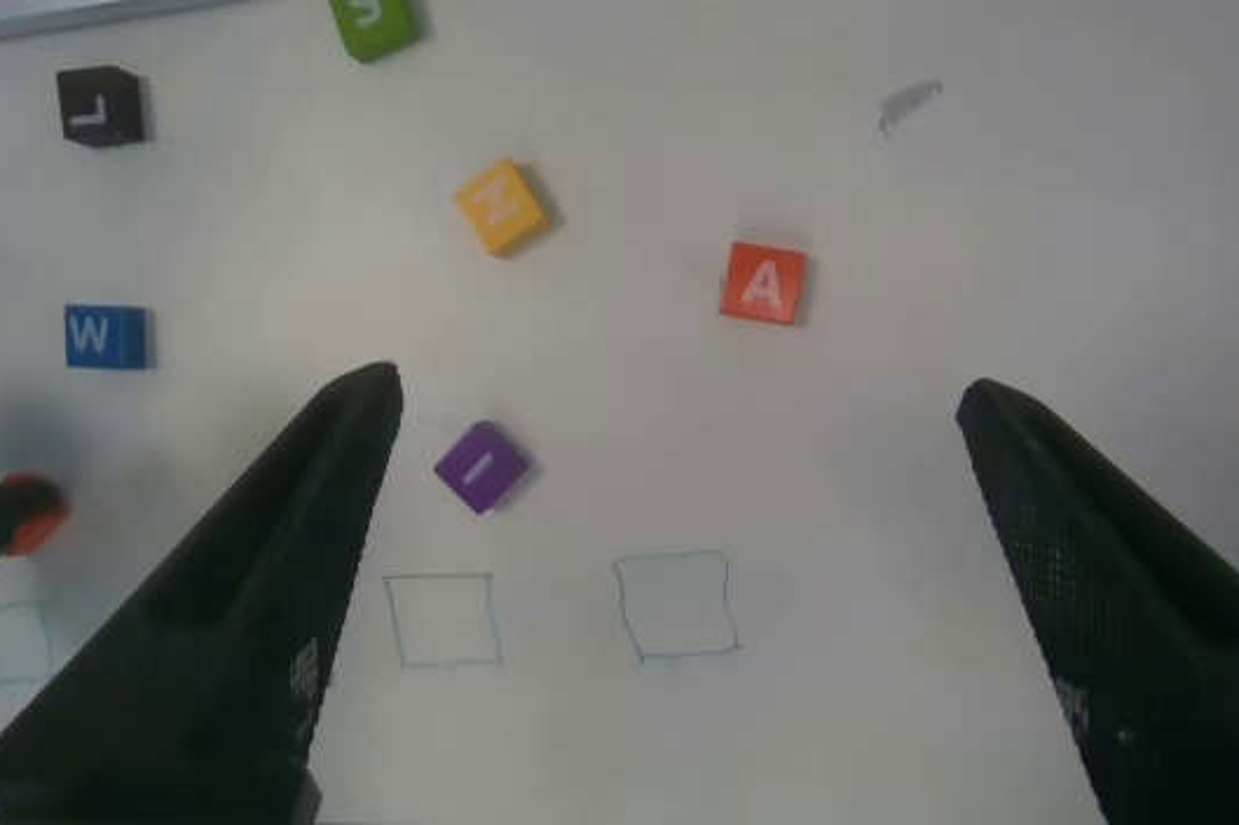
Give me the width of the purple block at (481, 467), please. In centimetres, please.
roughly 3.1 centimetres

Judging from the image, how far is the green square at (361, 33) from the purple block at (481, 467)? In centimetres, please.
It's about 19.0 centimetres.

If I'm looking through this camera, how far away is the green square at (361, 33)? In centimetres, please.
The depth is 31.8 centimetres.

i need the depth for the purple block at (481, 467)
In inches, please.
I'd estimate 13.1 inches.

